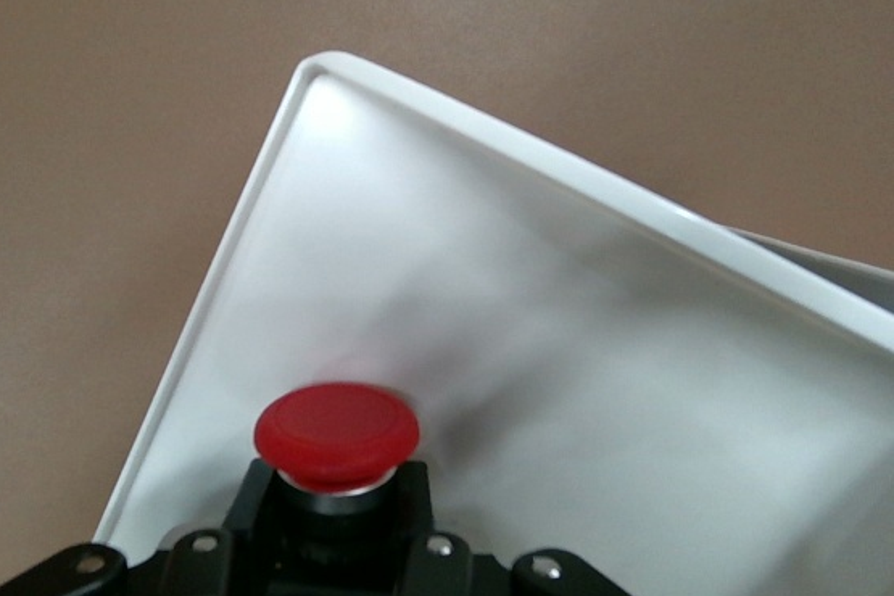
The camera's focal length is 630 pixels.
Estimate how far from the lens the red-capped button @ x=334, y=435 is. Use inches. 5.6 inches
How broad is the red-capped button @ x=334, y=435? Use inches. 1.5 inches
